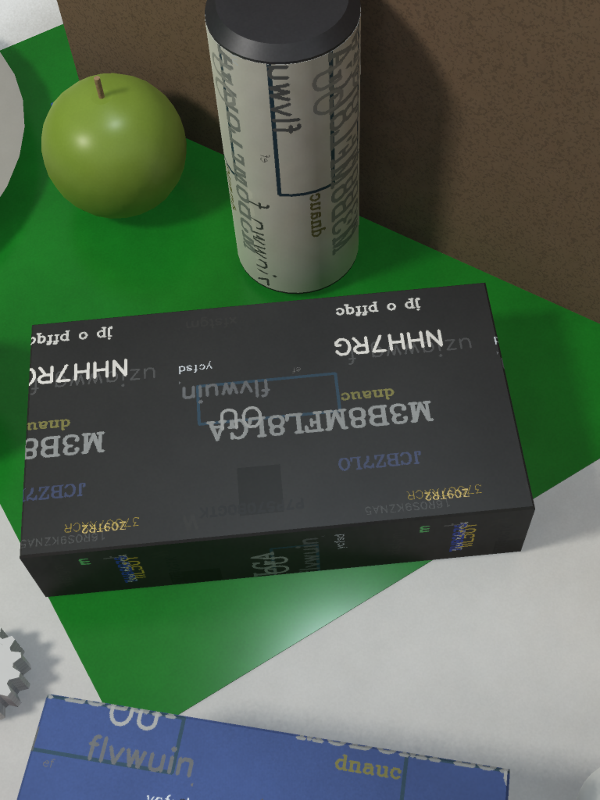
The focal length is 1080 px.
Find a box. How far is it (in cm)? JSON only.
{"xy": [269, 441], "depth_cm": 38.3}
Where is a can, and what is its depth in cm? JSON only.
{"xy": [290, 134], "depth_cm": 37.9}
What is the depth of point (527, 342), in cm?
44.6
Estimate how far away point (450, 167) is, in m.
0.427
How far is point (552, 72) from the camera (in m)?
0.362
